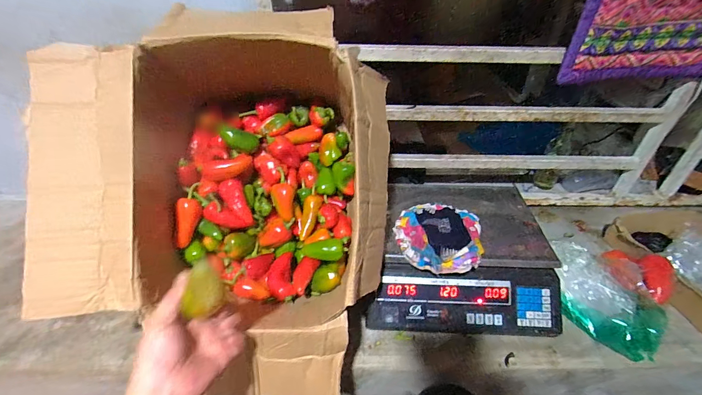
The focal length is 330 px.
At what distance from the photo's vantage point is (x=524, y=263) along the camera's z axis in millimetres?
587

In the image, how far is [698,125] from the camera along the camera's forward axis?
762 millimetres

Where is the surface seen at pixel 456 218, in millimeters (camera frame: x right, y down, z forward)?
(206, 42, 649)

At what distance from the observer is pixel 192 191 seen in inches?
21.05

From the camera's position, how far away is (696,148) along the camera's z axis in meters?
0.803

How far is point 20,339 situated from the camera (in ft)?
1.845

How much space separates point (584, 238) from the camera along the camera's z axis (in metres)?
0.799

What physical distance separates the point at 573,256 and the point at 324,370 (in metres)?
0.539

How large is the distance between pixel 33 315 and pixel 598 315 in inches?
33.18

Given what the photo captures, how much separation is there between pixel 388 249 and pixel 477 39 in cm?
47.8

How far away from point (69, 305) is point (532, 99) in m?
0.839

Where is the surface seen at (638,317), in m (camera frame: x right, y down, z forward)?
(0.515, 0.215, 0.596)

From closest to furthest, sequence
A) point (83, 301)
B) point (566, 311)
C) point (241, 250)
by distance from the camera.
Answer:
point (83, 301), point (241, 250), point (566, 311)

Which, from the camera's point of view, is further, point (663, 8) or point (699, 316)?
point (699, 316)

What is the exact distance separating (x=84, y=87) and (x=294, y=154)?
30.9 cm

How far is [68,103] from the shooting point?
0.415 meters

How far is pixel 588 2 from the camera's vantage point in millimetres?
563

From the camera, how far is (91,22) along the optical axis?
0.638 m

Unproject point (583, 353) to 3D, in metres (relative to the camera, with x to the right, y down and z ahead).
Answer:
(0.403, 0.270, 0.578)

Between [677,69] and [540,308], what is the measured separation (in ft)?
1.796

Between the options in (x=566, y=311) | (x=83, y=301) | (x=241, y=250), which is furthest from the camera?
(x=566, y=311)

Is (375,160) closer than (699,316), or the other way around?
(375,160)
